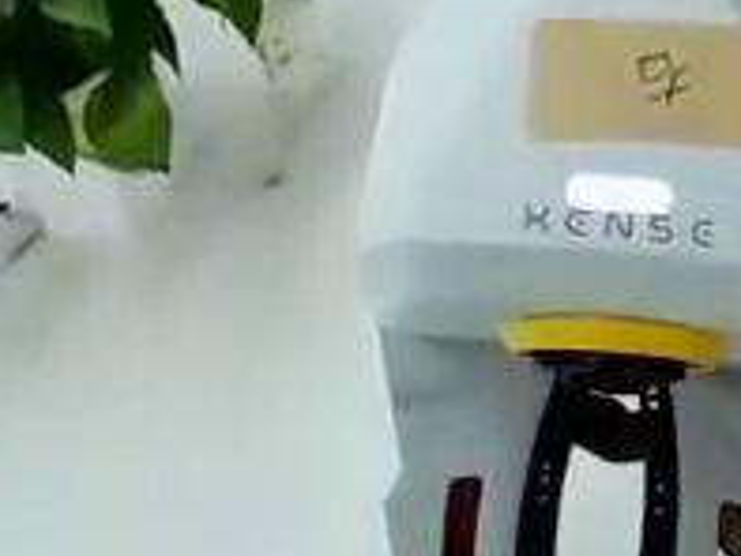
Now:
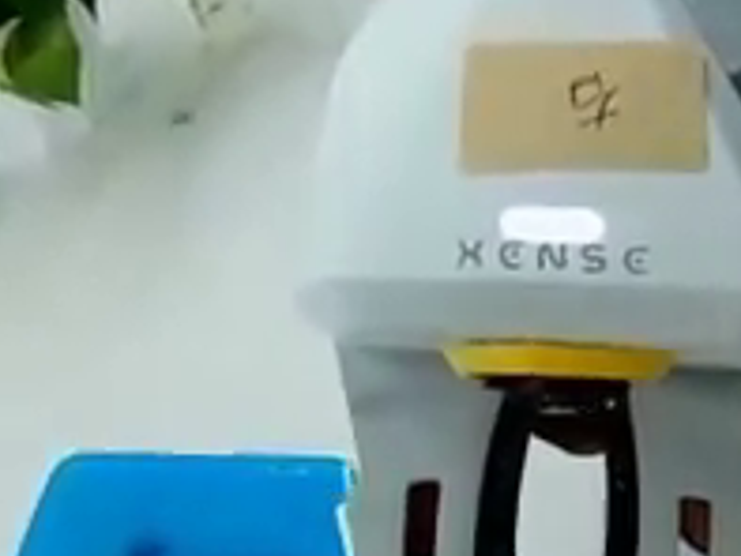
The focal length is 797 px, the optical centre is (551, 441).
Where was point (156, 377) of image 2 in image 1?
[321, 474]
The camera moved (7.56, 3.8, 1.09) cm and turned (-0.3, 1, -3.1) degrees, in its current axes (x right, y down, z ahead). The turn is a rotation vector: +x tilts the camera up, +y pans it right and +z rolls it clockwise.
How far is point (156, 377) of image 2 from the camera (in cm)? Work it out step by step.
Match in image 1: (321, 474)
Lens distortion: too large to triangulate
Depth ≈ 34.8 cm
